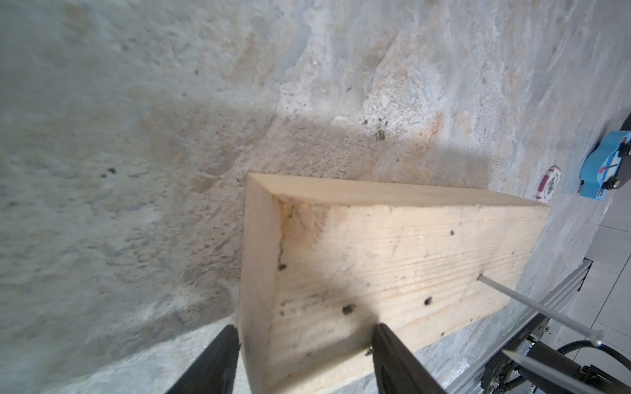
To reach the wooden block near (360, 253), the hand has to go right.
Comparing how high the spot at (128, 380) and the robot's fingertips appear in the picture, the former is lower.
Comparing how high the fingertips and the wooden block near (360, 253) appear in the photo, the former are lower.
